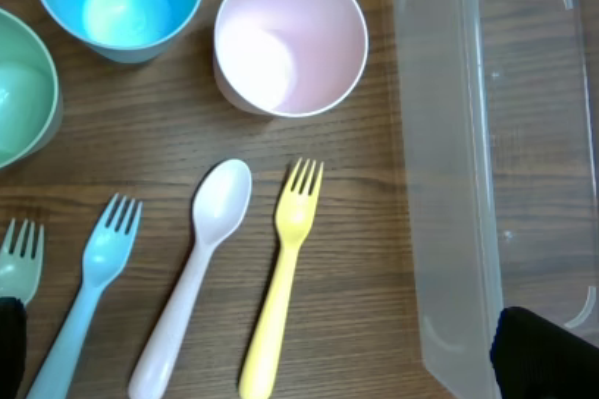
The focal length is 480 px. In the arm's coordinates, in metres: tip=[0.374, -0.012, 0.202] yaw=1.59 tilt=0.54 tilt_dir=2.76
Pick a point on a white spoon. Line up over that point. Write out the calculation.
White spoon: at (223, 194)
Going straight down, the gripper lands at: (185, 218)
Error right in the image ≈ 0.022 m
Error up in the image ≈ 0.016 m
Image right, in the arm's axes = (cos(yaw), sin(yaw)) = (cos(1.59), sin(1.59)) = (-0.019, 1.000)
Image up, in the arm's axes = (-sin(yaw), cos(yaw)) = (-1.000, -0.019)
Move = error right * image right + error up * image up = 0.022 * (-0.019, 1.000) + 0.016 * (-1.000, -0.019) = (-0.016, 0.022) m
Target = tip + move = (0.374, -0.012) + (-0.016, 0.022) = (0.358, 0.010) m
Length of the move = sqrt((-0.016)^2 + 0.022^2) = 0.027 m
Lined up to begin with (within 0.02 m)? 0.027 >= 0.02, so no
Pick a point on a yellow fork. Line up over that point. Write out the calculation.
Yellow fork: at (301, 188)
Going straight down, the gripper lands at: (185, 218)
Error right in the image ≈ 0.075 m
Error up in the image ≈ 0.020 m
Image right, in the arm's axes = (cos(yaw), sin(yaw)) = (cos(1.59), sin(1.59)) = (-0.019, 1.000)
Image up, in the arm's axes = (-sin(yaw), cos(yaw)) = (-1.000, -0.019)
Move = error right * image right + error up * image up = 0.075 * (-0.019, 1.000) + 0.020 * (-1.000, -0.019) = (-0.021, 0.075) m
Target = tip + move = (0.374, -0.012) + (-0.021, 0.075) = (0.353, 0.063) m
Length of the move = sqrt((-0.021)^2 + 0.075^2) = 0.078 m
Lined up to begin with (within 0.02 m)? 0.078 >= 0.02, so no
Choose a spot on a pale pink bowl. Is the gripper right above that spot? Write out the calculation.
Pale pink bowl: at (292, 35)
Going straight down, the gripper lands at: (185, 218)
Error right in the image ≈ 0.062 m
Error up in the image ≈ 0.115 m
Image right, in the arm's axes = (cos(yaw), sin(yaw)) = (cos(1.59), sin(1.59)) = (-0.019, 1.000)
Image up, in the arm's axes = (-sin(yaw), cos(yaw)) = (-1.000, -0.019)
Move = error right * image right + error up * image up = 0.062 * (-0.019, 1.000) + 0.115 * (-1.000, -0.019) = (-0.116, 0.060) m
Target = tip + move = (0.374, -0.012) + (-0.116, 0.060) = (0.258, 0.048) m
Length of the move = sqrt((-0.116)^2 + 0.060^2) = 0.131 m
Lined up (within 0.02 m)? 0.131 >= 0.02, so no
